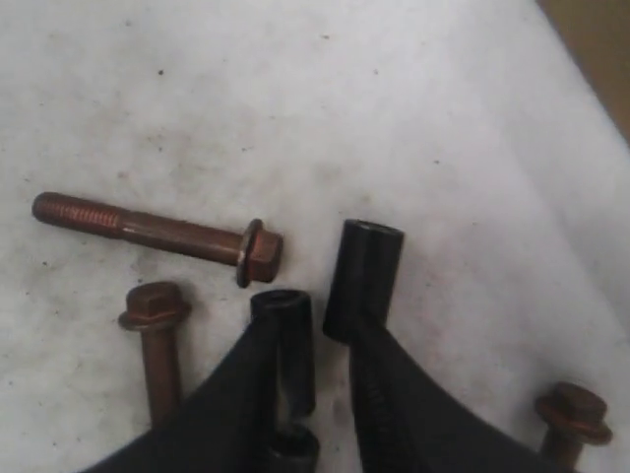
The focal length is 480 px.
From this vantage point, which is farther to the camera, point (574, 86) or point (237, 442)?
point (574, 86)

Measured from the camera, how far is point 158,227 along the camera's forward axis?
0.14 metres

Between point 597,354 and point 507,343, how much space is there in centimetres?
2.7

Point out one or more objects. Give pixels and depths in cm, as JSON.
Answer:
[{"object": "loose bolts", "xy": [158, 232], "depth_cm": 14.1}]

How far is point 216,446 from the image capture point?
65mm

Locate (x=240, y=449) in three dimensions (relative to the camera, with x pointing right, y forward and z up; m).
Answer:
(-0.010, 0.065, -0.032)

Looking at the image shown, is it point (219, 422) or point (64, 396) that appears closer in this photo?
point (219, 422)

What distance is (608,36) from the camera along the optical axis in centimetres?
12.0

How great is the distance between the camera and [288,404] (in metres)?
0.14

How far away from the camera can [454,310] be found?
0.15m

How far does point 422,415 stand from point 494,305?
8.4 cm

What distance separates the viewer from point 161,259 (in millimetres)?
150

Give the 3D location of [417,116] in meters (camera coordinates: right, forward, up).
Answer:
(0.031, 0.145, 0.029)

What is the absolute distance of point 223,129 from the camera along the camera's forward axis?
14.7 cm

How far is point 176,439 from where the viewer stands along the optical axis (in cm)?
6.7

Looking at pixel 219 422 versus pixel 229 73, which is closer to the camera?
pixel 219 422

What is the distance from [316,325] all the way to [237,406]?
7.5cm

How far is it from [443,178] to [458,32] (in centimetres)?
4.3
